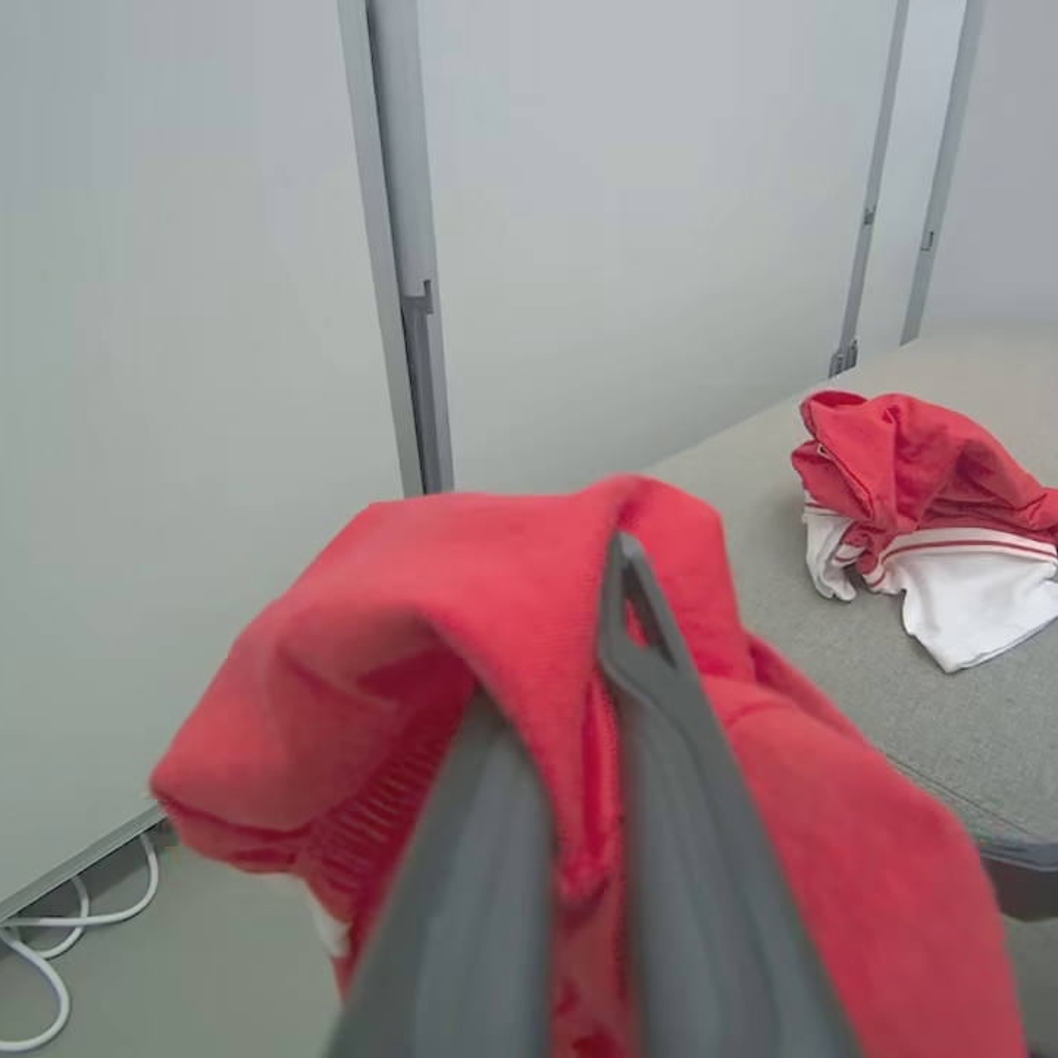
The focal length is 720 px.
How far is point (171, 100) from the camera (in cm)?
50.8
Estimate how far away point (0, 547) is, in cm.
51.0
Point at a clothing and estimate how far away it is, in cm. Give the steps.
Position in the image: (933, 512)
Endpoints: (883, 592), (984, 430)
Size in pixels = sqrt((984 - 883)^2 + (592 - 430)^2) = 191 px
Real size ≈ 12.3 cm
Distance = focal length * real size / size in pixels = 720 * 12.3 / 191 = 46.4 cm
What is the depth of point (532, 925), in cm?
5.5
